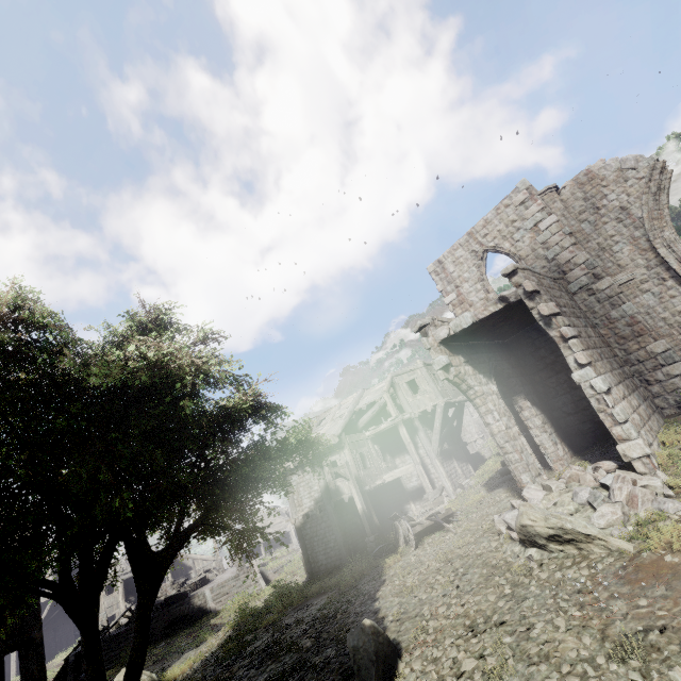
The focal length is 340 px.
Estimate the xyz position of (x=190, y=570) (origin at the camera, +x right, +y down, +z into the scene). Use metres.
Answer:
(-18.03, 27.78, 41.06)

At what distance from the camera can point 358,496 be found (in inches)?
667

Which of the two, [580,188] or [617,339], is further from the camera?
[580,188]

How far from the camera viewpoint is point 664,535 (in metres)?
5.86

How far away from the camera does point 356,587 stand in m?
12.1

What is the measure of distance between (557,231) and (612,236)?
1880 mm

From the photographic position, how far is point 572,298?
535 inches

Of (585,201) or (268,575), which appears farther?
(268,575)

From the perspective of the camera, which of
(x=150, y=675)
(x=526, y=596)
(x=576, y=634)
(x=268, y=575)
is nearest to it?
(x=576, y=634)

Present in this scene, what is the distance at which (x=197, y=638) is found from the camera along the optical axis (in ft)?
63.8

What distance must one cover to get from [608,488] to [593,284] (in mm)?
8627

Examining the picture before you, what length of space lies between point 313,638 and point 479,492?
10.4m

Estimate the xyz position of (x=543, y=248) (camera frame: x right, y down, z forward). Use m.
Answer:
(8.68, -3.94, 14.58)

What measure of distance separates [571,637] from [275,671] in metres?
7.80

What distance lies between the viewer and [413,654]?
644 centimetres

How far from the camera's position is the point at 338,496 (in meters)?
19.0

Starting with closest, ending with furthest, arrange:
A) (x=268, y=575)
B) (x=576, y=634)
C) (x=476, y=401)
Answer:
(x=576, y=634), (x=476, y=401), (x=268, y=575)

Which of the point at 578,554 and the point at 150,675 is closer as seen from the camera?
the point at 578,554

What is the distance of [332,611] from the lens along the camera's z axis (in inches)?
443

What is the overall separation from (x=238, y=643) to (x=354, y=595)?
19.0 ft

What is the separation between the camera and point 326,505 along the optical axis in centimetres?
1905

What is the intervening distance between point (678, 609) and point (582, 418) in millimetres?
10556

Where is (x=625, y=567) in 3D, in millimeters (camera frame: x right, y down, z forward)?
(4790, 3823, 5730)
